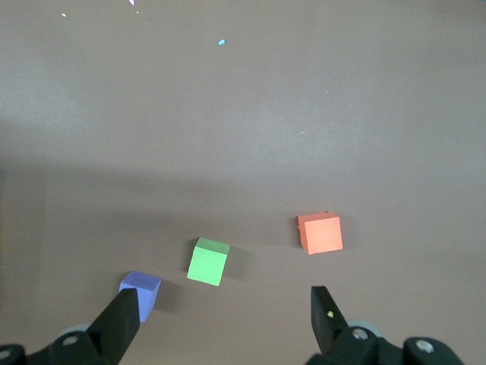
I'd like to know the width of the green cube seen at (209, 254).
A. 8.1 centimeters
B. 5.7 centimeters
B.
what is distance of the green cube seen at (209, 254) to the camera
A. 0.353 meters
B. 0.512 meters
B.
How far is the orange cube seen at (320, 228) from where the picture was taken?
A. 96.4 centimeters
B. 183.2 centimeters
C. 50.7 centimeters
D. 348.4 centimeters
C.
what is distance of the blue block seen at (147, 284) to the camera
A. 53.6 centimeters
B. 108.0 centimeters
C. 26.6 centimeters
A.
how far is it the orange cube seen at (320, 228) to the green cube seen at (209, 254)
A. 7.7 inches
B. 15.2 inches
A.
